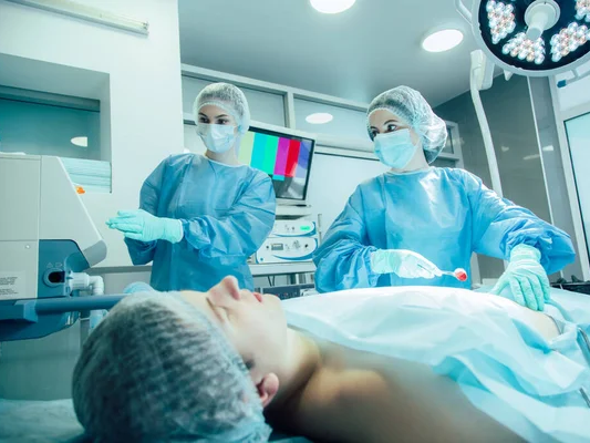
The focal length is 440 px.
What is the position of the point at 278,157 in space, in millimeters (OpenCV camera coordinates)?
(-115, -447, 3068)

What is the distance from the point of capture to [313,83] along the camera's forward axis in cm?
369

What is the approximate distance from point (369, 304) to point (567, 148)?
3292 mm

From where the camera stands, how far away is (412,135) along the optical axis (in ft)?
5.76

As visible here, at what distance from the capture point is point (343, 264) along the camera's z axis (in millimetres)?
1516

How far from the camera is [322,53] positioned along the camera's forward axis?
3226 mm

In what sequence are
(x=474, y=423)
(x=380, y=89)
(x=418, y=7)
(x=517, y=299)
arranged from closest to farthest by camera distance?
1. (x=474, y=423)
2. (x=517, y=299)
3. (x=418, y=7)
4. (x=380, y=89)

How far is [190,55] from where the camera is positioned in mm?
3212

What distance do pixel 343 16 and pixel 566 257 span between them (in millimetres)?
2136

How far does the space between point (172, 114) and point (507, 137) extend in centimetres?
292

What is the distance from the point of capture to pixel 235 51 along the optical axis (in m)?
3.17

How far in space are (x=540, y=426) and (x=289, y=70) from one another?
3239 mm

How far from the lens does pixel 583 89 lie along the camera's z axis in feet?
10.9

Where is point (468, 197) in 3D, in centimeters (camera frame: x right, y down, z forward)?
(66, -9, 163)

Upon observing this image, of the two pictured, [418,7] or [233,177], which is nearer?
[233,177]

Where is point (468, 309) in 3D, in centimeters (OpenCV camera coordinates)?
(35, 18, 87)

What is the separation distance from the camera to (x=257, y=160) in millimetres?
2988

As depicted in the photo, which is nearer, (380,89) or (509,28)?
(509,28)

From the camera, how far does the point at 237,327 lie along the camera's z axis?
2.63ft

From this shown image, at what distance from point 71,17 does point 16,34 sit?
266 mm

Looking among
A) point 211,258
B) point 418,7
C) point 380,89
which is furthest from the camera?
point 380,89

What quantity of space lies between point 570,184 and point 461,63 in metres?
1.29

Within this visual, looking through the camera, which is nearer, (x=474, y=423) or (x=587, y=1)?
(x=474, y=423)
